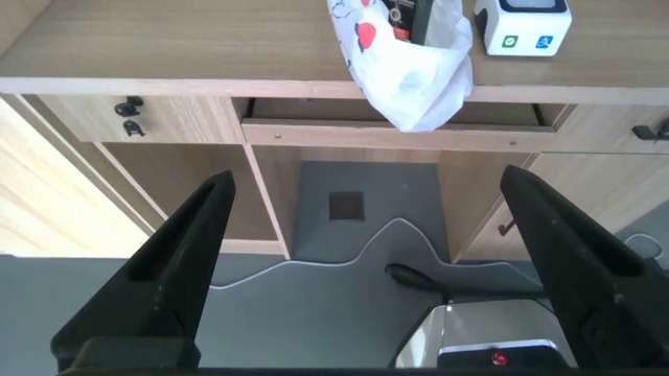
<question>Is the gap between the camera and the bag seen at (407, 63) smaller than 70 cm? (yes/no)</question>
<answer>yes</answer>
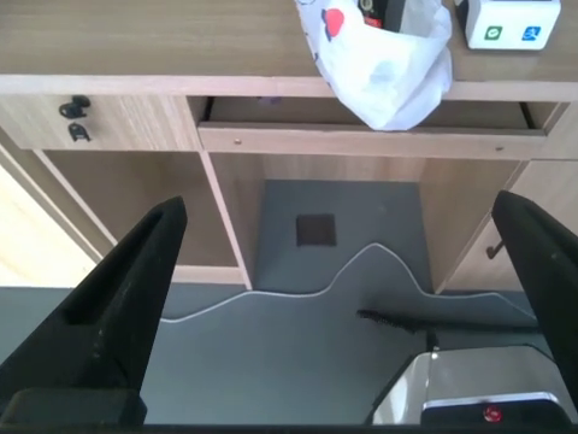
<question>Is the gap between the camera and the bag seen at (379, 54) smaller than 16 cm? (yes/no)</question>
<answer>no</answer>
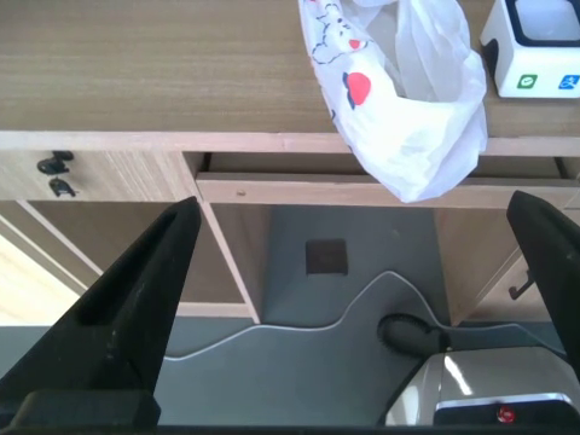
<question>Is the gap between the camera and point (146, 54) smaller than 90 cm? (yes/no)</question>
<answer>yes</answer>
